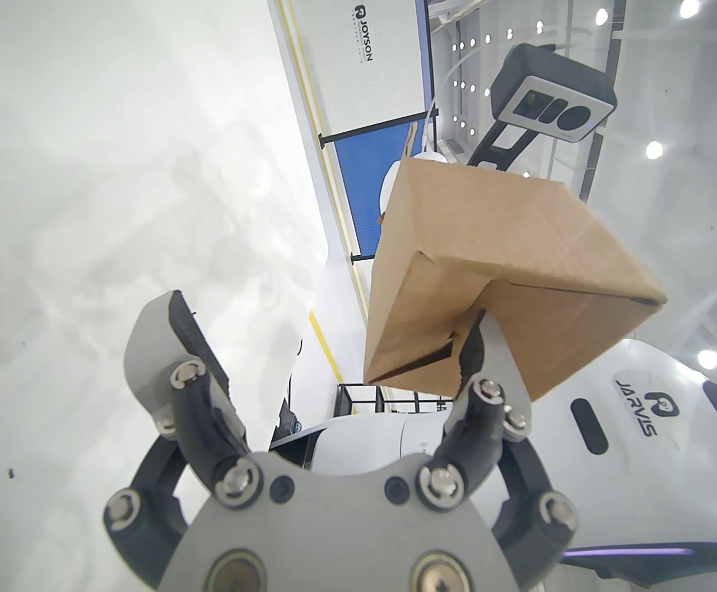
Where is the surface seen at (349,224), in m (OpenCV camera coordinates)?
(0.091, -0.967, 3.410)

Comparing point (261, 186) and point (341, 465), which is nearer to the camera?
point (261, 186)

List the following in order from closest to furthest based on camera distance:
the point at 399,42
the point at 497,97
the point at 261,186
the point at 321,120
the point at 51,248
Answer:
the point at 51,248 → the point at 497,97 → the point at 261,186 → the point at 399,42 → the point at 321,120

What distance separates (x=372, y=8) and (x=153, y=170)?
115.07 inches

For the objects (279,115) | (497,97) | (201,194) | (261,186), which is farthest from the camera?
(279,115)

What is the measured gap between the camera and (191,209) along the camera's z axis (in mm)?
252

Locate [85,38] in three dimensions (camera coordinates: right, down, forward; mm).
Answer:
(-173, -177, 153)

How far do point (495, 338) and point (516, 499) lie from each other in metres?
0.051

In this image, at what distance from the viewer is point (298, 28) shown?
220.2 cm

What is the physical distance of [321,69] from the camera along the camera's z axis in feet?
7.768

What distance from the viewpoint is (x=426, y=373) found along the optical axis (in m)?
0.136

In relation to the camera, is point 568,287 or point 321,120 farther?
point 321,120

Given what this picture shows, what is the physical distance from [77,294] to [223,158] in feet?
0.729

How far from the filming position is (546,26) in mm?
3275

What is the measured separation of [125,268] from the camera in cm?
18.5

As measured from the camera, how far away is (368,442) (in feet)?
1.585

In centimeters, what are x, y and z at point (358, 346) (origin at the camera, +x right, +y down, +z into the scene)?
(20.2, 59.7, 349.3)

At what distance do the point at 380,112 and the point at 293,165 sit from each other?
2571mm

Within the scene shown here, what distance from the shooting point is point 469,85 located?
4.815 metres

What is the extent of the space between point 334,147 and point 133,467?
318.0cm

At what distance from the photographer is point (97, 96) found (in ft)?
0.544

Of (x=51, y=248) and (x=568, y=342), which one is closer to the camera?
(x=568, y=342)

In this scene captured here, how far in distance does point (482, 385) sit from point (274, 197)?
0.429 meters
